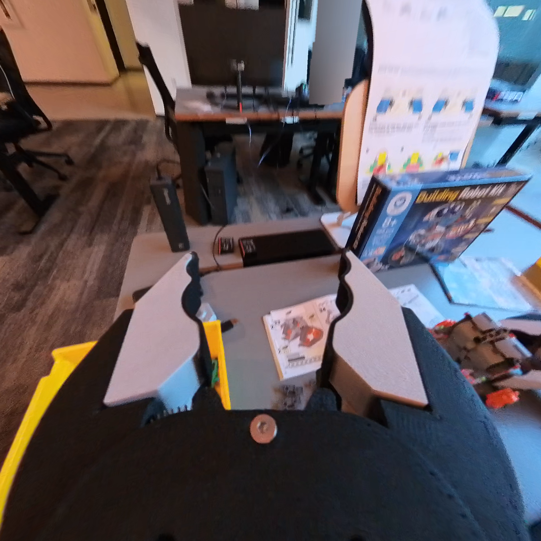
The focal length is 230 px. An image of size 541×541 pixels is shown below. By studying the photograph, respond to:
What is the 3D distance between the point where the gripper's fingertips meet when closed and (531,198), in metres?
3.79

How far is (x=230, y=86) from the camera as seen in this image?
4.405 feet

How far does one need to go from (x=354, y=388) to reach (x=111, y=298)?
62.20 inches

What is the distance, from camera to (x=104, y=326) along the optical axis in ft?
3.95

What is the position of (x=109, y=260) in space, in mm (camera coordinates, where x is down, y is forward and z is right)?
(-65, 1528, -1082)

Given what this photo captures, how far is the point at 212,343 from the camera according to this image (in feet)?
1.18

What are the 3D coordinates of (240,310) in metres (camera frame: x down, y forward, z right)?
(0.082, 0.469, -0.063)

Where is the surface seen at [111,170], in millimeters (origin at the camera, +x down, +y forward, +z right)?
(-1067, 2412, -1693)

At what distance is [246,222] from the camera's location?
1895mm

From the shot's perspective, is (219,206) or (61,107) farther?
(61,107)

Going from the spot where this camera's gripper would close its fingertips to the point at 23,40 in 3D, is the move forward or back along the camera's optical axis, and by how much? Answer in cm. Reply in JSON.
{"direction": "forward", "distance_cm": 424.3}

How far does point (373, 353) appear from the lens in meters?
0.07

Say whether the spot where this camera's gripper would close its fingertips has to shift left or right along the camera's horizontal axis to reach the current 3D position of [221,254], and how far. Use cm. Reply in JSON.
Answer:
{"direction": "left", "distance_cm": 12.5}

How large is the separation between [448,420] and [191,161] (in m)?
1.79

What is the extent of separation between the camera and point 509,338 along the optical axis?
28.8 centimetres

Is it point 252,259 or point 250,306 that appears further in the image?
point 252,259

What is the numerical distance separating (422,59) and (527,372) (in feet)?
1.78

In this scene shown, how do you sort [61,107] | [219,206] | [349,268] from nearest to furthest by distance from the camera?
[349,268]
[219,206]
[61,107]

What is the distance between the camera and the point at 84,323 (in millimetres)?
1209

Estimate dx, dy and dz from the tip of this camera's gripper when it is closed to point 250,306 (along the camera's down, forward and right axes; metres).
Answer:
(0.090, 0.322, -0.042)

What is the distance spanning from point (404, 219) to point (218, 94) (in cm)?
173.4

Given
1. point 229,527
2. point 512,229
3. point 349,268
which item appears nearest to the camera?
point 229,527

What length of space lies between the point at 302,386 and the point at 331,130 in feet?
5.73

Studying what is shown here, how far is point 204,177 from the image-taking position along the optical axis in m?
1.59

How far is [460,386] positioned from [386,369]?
0.061ft

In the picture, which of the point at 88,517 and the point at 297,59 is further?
the point at 297,59

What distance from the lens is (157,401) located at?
6.1 cm
